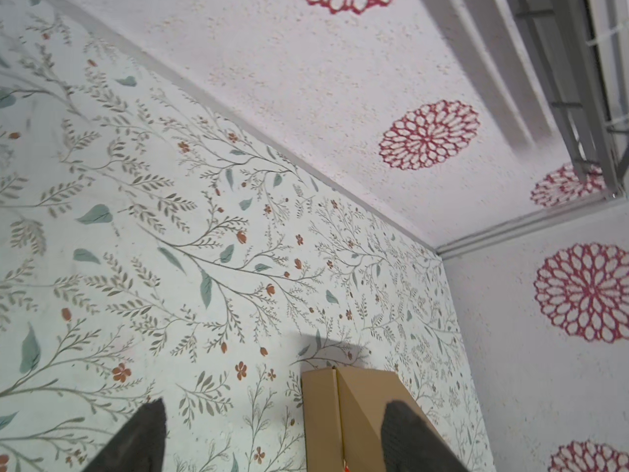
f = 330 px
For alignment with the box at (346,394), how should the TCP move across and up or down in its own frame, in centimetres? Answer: 7.5 centimeters to the right; 22.9 centimeters down
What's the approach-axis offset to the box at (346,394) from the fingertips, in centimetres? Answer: 18.7 centimeters
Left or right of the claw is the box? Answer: Right
